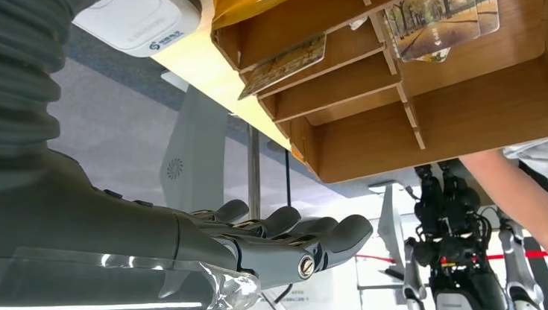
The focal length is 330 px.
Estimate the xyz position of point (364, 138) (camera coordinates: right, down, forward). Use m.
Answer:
(0.083, -0.015, 0.305)

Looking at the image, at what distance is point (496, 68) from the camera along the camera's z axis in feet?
0.845

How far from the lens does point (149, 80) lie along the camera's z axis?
1.646 metres

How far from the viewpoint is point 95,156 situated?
8.248ft

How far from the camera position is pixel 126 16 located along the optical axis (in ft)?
0.830

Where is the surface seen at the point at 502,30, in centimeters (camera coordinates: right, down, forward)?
(16.4, -8.9, 23.4)

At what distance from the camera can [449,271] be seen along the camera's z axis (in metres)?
1.682

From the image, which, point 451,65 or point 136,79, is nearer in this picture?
point 451,65

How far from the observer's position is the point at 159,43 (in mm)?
289

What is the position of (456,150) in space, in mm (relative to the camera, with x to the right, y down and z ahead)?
(143, -4, 259)

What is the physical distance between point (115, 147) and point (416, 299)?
7.104ft

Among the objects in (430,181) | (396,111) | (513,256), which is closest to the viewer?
(396,111)

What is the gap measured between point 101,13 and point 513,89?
0.317 metres

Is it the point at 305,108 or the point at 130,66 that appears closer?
the point at 305,108

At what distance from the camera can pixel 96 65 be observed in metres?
1.519

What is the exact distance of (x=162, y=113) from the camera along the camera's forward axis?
195.9 cm

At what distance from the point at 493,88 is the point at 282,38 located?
0.561 feet

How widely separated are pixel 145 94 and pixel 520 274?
1949 millimetres

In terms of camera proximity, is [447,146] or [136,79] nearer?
[447,146]

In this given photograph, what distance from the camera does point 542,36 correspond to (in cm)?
23.3

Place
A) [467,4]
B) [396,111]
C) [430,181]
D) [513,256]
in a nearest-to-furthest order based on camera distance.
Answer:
[467,4], [396,111], [513,256], [430,181]

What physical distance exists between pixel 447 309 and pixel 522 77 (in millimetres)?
1693
